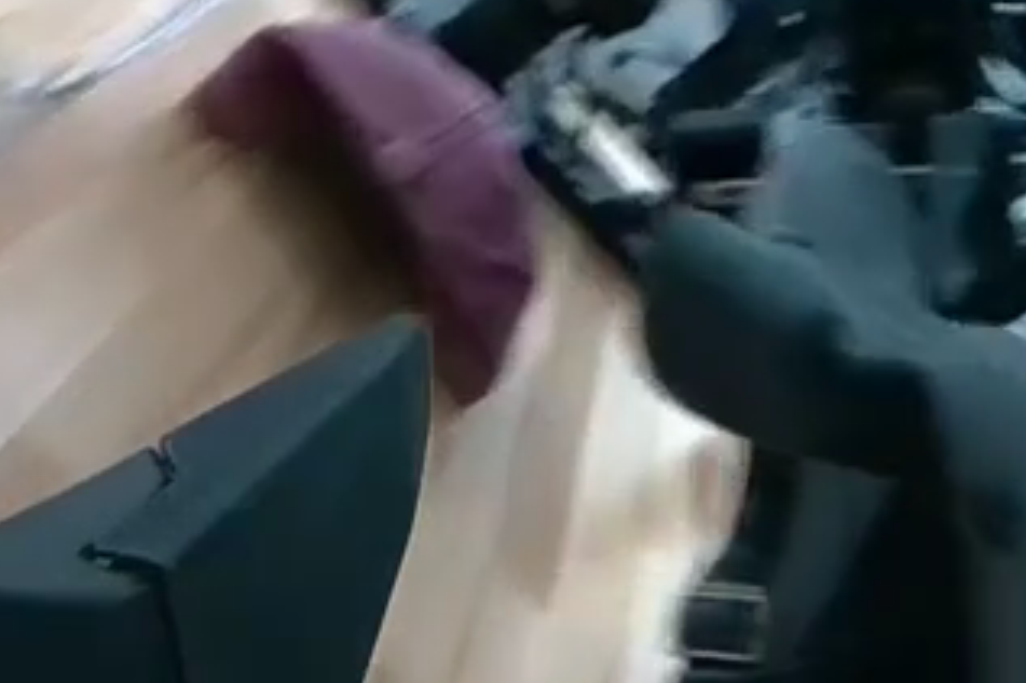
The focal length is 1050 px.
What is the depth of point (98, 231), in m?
0.395
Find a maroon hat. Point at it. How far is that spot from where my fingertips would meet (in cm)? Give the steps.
Where the fingertips would meet: at (771, 376), depth ≈ 11.0 cm
Maroon hat: at (354, 85), depth ≈ 43.8 cm
Forward = object depth - fingertip depth = 43.8 - 11.0 = 32.8 cm
Right of the fingertips ≈ -14.4 cm
Down from the fingertips ≈ -6.4 cm
Total distance = sqrt(forward^2 + right^2 + down^2) = sqrt(32.8^2 + (-14.4)^2 + (-6.4)^2) = 36.4 cm
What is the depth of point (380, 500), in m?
0.091
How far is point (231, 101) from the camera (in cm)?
47.0
